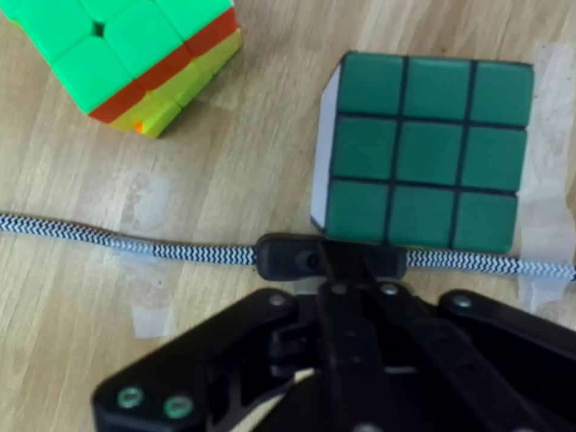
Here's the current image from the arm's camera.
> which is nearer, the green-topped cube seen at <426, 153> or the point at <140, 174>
The green-topped cube seen at <426, 153>.
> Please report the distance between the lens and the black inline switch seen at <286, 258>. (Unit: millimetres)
Around 170mm.
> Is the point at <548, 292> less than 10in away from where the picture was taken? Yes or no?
Yes.
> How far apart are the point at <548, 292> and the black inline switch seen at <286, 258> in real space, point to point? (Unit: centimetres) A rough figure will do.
Around 11cm.
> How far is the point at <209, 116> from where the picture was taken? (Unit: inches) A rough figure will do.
Around 7in.
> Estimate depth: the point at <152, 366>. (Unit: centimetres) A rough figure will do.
Around 9cm.
